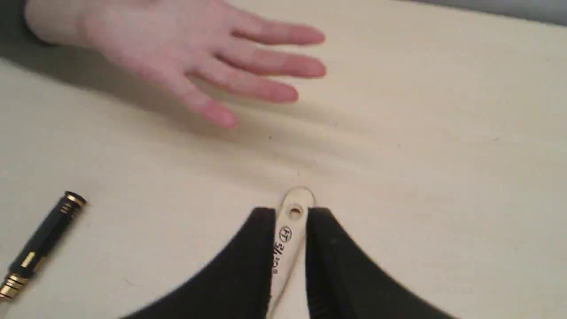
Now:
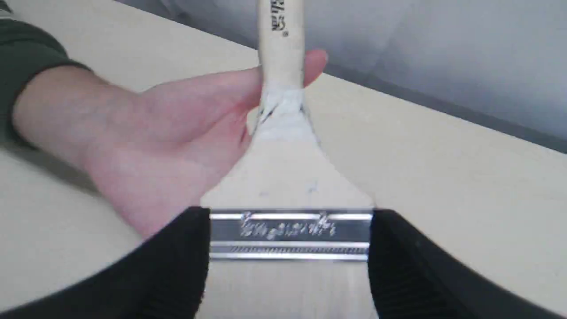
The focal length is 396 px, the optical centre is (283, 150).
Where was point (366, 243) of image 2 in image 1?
moved
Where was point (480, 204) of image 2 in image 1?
[440, 53]
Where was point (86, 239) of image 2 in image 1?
[93, 108]
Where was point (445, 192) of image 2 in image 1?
[407, 47]
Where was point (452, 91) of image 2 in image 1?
out of view
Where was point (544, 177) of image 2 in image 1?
[501, 27]
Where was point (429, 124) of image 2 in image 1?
out of view
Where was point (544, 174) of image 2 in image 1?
[501, 24]
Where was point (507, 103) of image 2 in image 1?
out of view
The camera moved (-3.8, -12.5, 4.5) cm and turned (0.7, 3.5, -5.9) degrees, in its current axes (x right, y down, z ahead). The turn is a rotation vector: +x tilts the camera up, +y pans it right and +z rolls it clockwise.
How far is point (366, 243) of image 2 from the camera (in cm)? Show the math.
Same point in image 1: it moved, so can't triangulate
Estimated depth ≈ 11.6 cm
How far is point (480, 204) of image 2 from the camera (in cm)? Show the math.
Same point in image 1: (440, 53)
Lens distortion: small
With the camera's turn undone = (440, 53) rotated by (-0.7, -3.5, 5.9) degrees = (421, 75)
Disparity in y = 75 - 204 = -129 px
Pixels from centre = 75 - 150 = -75 px
Depth = (focal length × move down - pixels from centre × move ahead) / disparity = (396 × (-12.5) - (-75) × 4.5) / (-129) = (-4950 - (-337.5)) / (-129) = -4612.5 / (-129) = 35.8 cm
